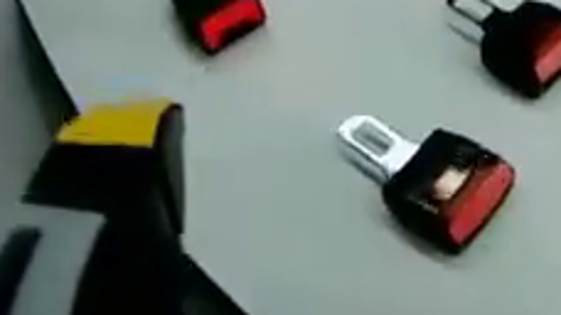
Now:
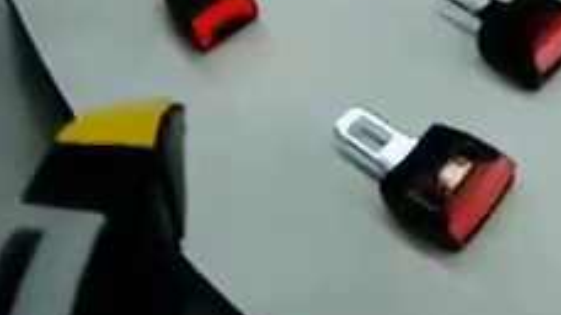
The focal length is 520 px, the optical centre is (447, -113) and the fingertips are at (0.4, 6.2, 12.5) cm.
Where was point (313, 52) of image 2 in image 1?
[319, 58]
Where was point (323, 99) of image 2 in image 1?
[328, 104]
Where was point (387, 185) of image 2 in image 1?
[389, 189]
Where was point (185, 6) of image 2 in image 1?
[193, 10]
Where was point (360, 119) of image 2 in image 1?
[364, 124]
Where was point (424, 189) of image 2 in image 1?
[425, 192]
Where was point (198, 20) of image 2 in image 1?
[206, 24]
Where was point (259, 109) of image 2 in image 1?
[266, 112]
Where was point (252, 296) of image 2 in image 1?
[252, 295]
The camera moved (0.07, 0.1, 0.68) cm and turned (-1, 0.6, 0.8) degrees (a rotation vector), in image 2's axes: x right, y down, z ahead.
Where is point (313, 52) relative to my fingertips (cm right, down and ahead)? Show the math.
Match in image 1: (319, 58)
Lens distortion: too large to triangulate
Depth ~ 29.5 cm
Right of the camera ~ -8.1 cm
Down from the camera ~ 10.0 cm
From the fingertips = (right, down, depth) - fingertips = (-8.1, 10.0, 29.5) - (0.4, 6.2, 12.5) = (-8.5, 3.8, 17.0) cm
Between the fingers? no
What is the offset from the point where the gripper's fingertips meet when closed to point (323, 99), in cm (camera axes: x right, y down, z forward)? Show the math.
Match in image 1: (328, 104)
Lens distortion: too large to triangulate
Depth ~ 26.7 cm
Right of the camera ~ -6.9 cm
Down from the camera ~ 11.9 cm
From the fingertips = (right, down, depth) - fingertips = (-6.9, 11.9, 26.7) - (0.4, 6.2, 12.5) = (-7.3, 5.7, 14.2) cm
Between the fingers? no
